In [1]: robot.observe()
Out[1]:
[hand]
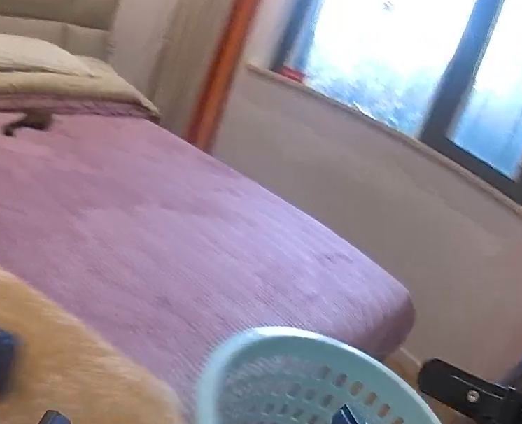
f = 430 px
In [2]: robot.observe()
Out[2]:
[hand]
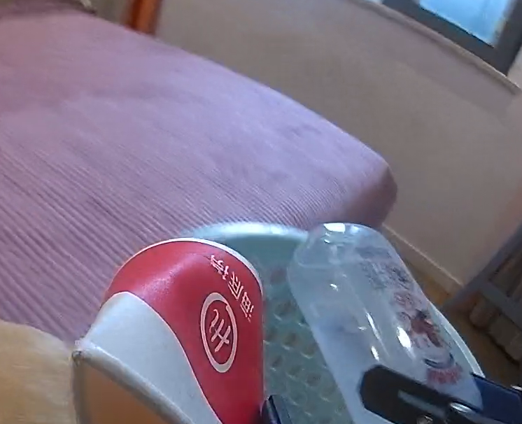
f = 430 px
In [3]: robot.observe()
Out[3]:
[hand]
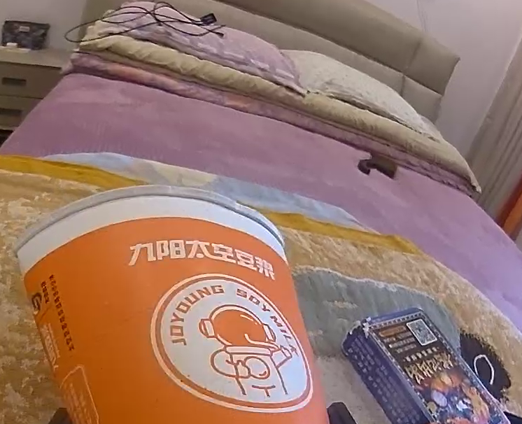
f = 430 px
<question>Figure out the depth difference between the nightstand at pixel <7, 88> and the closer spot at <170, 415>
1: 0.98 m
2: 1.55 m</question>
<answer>2</answer>
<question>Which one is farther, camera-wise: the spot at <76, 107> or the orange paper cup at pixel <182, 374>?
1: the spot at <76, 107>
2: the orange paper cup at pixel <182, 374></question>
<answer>1</answer>
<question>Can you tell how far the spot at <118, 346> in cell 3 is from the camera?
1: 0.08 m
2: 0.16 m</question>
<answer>1</answer>
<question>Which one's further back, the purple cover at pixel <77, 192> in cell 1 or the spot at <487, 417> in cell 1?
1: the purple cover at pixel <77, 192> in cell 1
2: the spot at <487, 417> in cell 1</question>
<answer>1</answer>
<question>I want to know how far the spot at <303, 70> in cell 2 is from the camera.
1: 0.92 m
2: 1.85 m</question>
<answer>2</answer>
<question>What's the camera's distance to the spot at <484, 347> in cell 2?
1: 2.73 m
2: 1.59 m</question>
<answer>2</answer>
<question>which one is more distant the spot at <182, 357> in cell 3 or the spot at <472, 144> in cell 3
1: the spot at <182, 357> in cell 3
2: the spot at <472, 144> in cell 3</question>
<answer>2</answer>
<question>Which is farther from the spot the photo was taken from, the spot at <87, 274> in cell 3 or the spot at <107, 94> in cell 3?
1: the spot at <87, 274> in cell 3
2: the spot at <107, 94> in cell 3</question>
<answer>2</answer>
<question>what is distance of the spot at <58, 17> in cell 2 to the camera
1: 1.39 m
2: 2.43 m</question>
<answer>1</answer>
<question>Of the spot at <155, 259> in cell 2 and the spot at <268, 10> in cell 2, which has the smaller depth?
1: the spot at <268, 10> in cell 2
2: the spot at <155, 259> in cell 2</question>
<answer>2</answer>
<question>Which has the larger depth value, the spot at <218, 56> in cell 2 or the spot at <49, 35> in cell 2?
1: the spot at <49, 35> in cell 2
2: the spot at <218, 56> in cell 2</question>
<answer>2</answer>
